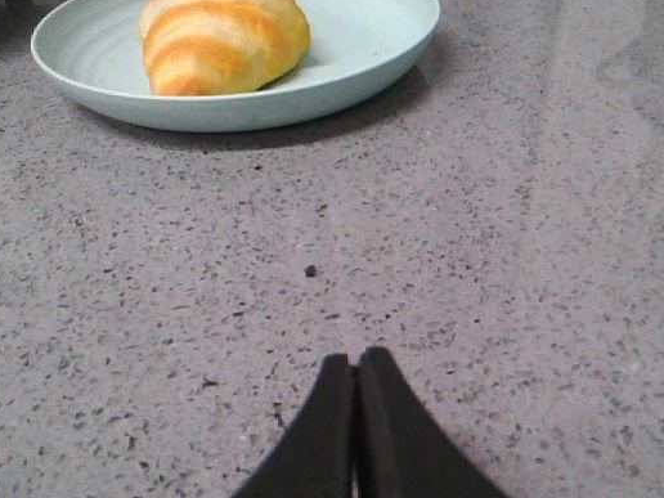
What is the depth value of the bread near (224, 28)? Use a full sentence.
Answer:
The camera's distance to the bread near (224, 28) comes out to 28.5 centimeters.
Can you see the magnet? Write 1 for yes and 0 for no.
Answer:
0
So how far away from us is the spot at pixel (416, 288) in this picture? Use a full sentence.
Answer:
The spot at pixel (416, 288) is at a depth of 19.8 centimeters.
